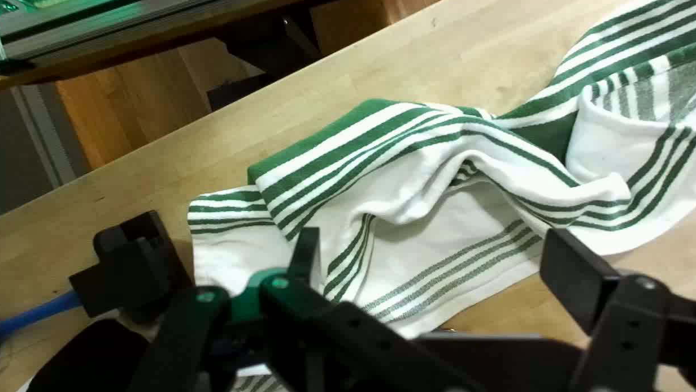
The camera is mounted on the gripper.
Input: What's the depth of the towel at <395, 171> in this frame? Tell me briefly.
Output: From the viewpoint of this photo, the towel at <395, 171> is 33.7 cm away.
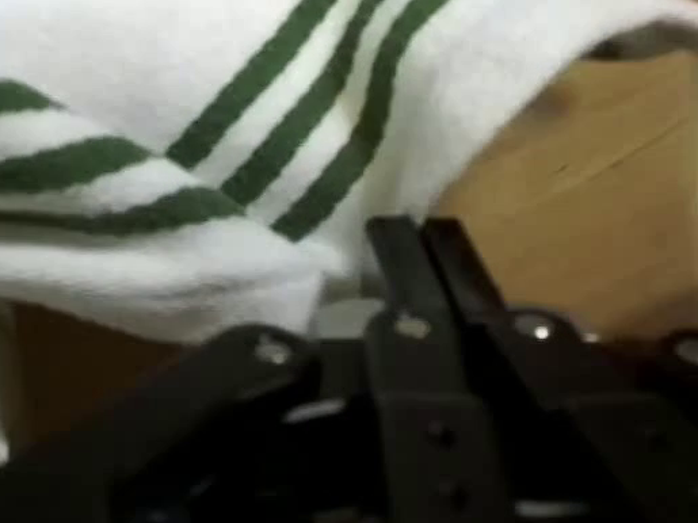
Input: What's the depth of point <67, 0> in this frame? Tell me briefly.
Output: From the viewpoint of this photo, point <67, 0> is 18.4 cm away.
